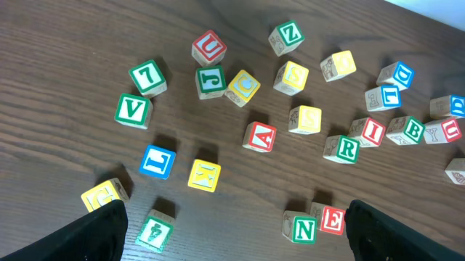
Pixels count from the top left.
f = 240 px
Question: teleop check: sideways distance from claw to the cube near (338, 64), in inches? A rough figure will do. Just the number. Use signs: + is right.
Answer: 5

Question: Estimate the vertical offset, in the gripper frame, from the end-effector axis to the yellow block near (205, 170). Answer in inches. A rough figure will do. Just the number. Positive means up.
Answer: -3

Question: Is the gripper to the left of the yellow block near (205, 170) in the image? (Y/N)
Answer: N.

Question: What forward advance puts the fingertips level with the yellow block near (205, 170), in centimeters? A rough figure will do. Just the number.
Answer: 14

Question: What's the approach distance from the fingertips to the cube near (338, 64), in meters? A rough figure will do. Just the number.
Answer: 0.25

